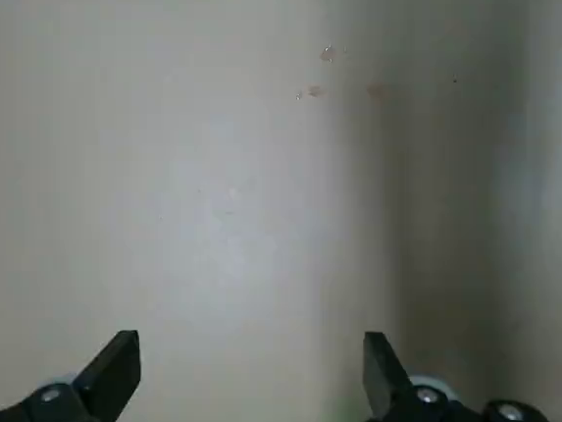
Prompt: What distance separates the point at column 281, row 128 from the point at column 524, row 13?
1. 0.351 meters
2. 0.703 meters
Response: 1.

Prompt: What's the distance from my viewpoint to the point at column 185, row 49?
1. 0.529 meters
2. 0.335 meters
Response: 1.

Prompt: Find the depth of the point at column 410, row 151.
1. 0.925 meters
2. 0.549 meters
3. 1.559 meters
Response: 2.

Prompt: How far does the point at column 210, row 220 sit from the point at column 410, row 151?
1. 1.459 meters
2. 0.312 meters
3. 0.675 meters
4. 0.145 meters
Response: 2.

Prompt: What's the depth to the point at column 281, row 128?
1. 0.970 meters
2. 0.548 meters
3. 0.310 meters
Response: 2.

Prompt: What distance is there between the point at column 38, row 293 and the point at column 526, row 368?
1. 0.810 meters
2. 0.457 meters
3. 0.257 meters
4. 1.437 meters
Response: 1.

